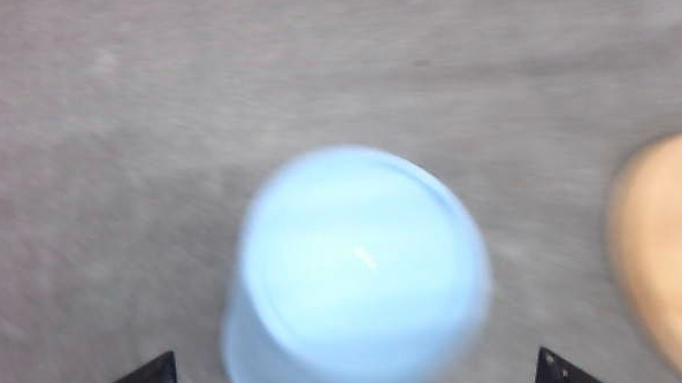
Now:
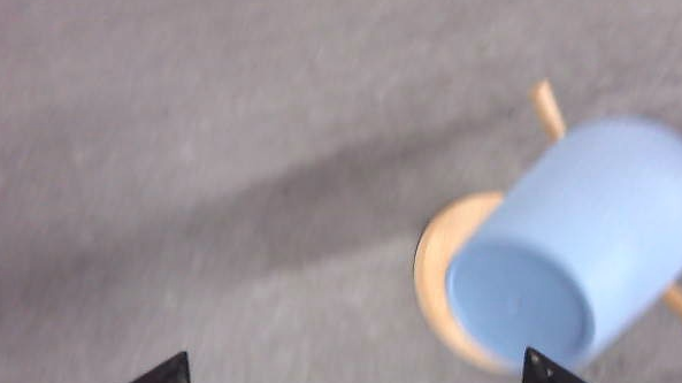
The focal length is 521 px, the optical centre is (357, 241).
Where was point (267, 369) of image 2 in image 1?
hidden
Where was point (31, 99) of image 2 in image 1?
out of view
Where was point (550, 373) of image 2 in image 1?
on the gripper
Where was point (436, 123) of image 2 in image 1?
[668, 28]
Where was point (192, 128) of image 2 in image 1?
out of view
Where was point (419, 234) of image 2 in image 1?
[633, 175]
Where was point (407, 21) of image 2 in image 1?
out of view
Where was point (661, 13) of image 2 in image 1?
out of view
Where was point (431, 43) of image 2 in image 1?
out of view
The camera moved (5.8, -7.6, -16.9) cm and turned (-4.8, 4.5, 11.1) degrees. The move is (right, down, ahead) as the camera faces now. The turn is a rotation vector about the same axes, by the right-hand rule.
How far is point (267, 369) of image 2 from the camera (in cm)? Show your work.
Match in image 1: hidden, so can't triangulate
Estimated depth ≈ 40.1 cm
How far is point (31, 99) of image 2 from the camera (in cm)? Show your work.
Match in image 1: out of view, so can't triangulate
Estimated depth ≈ 43.7 cm
